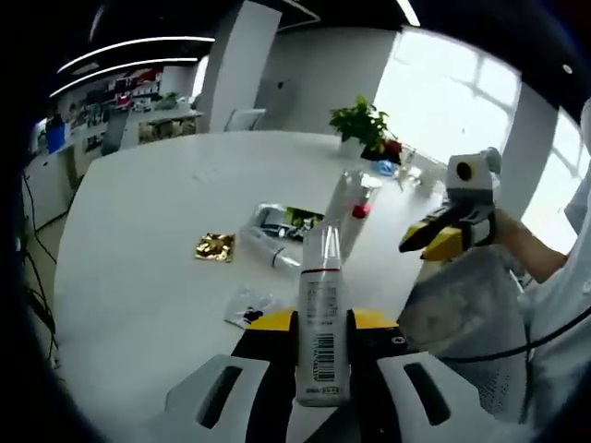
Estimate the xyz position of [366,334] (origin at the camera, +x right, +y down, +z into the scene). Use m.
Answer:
(0.024, 0.050, 0.079)

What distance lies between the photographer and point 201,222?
33.2 centimetres

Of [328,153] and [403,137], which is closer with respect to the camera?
[328,153]

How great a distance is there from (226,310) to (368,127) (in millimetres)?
1065

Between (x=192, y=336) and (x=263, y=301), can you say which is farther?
(x=263, y=301)

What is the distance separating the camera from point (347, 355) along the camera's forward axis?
0.086m

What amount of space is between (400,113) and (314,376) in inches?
100.03

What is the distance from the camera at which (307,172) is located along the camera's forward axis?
68.4cm

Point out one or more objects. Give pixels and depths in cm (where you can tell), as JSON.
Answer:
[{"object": "small clear packet", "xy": [248, 307]}, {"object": "barcode", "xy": [324, 358], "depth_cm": 8.4}, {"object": "clear bottle", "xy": [268, 247]}, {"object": "potted plant", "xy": [366, 125], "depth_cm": 95.0}, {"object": "gold foil packet", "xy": [214, 246], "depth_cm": 29.6}, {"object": "white table", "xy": [148, 240], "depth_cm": 25.2}]

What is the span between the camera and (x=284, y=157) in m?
0.766

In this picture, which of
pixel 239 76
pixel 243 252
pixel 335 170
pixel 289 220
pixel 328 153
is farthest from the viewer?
pixel 239 76

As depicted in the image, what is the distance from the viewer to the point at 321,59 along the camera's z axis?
6.699ft

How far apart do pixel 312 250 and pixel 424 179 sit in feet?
3.335

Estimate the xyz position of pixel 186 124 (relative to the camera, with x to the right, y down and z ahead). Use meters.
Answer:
(-2.311, -1.861, 2.589)

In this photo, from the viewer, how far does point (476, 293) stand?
0.210 meters

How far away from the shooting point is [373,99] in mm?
1988

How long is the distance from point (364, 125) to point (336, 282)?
3.463ft

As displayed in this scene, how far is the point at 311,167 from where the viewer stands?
74.1 cm
